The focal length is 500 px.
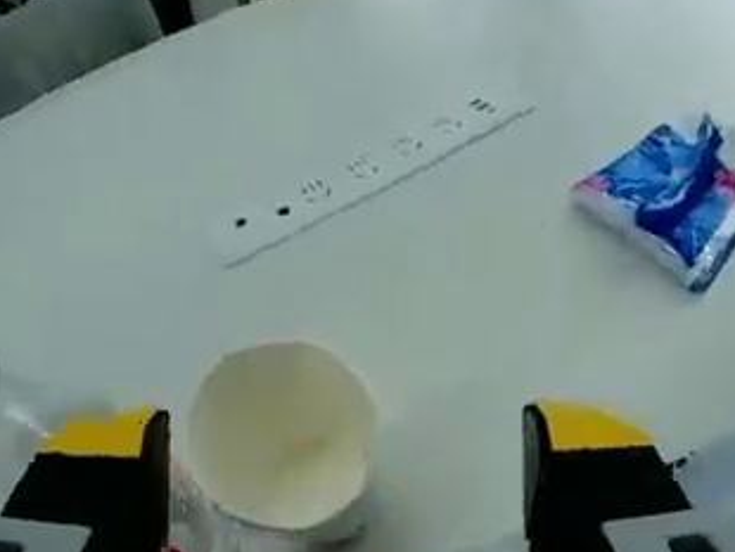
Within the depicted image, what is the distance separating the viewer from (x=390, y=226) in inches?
13.10

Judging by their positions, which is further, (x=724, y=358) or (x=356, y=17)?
(x=356, y=17)

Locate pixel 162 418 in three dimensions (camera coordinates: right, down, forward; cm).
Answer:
(-4.6, 3.4, 10.6)

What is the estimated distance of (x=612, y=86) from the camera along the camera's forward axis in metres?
0.40

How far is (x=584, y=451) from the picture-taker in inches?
3.58

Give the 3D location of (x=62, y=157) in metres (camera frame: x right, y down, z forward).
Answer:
(-0.357, -0.126, 0.497)

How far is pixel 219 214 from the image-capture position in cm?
37.1

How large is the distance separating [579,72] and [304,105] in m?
0.28

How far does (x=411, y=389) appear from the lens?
251mm

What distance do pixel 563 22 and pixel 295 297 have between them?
18.42 inches

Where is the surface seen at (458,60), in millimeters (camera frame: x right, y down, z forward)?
(97, -220, 479)

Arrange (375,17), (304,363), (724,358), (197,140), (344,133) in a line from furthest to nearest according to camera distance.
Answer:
(375,17)
(197,140)
(344,133)
(724,358)
(304,363)

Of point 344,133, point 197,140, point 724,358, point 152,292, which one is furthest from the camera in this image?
point 197,140

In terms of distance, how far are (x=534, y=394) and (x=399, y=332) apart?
0.08m

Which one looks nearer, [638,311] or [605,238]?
[638,311]

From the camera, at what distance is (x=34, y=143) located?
1.809 ft

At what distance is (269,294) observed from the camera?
31.0 cm

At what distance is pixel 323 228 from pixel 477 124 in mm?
162

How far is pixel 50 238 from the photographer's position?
0.39 meters

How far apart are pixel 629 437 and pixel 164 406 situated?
0.24 metres

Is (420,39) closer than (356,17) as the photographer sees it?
Yes

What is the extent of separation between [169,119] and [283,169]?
7.98 inches

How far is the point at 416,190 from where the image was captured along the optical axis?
0.35m
